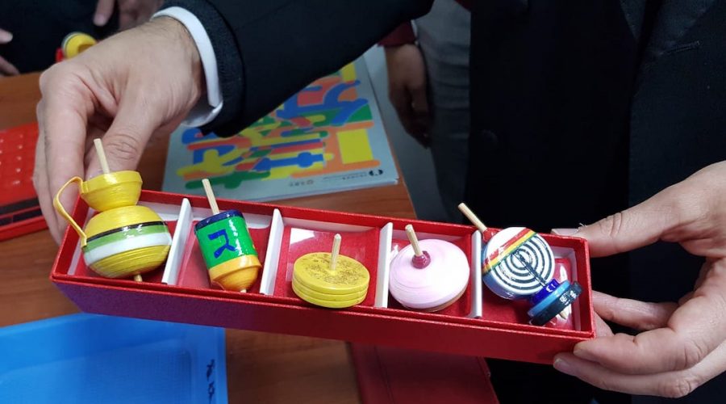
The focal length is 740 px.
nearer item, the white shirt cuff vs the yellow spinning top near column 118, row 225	the yellow spinning top
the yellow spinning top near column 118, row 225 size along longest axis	6.9 cm
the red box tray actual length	26.4 cm
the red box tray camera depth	35.4 cm
